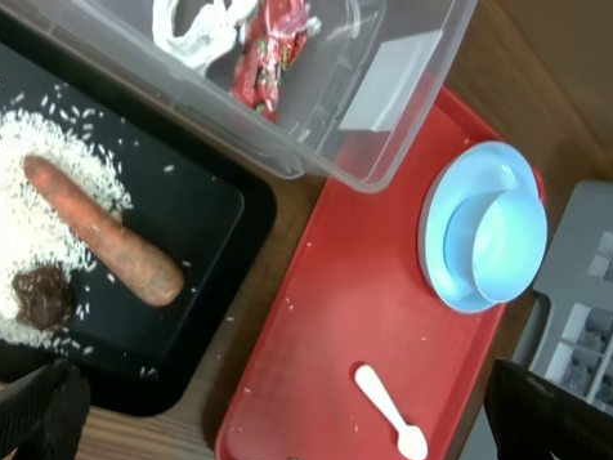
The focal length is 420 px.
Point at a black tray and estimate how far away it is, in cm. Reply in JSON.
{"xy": [204, 204], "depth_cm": 32.0}
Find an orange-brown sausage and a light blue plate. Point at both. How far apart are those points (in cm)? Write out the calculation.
Orange-brown sausage: pixel (147, 271), depth ≈ 27.6 cm
Light blue plate: pixel (487, 169), depth ≈ 45.1 cm
Difference across the image ≈ 32.4 cm
Depth difference = 45.1 − 27.6 = 17.5 cm
Straight-line distance = √(difference across the image² + depth difference²) = √(32.4² + 17.5²) = 36.8 cm
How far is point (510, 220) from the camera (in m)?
0.471
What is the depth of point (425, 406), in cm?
47.7
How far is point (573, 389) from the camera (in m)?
0.474
